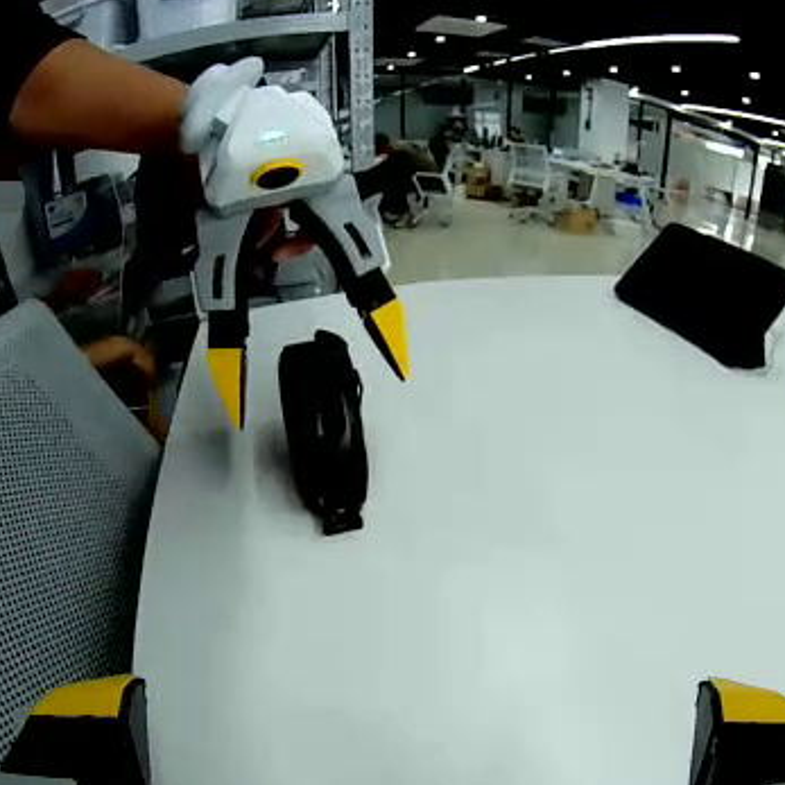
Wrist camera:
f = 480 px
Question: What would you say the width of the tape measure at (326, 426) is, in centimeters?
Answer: 4.6 cm

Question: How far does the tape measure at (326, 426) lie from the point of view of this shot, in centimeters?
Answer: 26.7 cm

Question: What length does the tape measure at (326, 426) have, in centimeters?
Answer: 12.0 cm

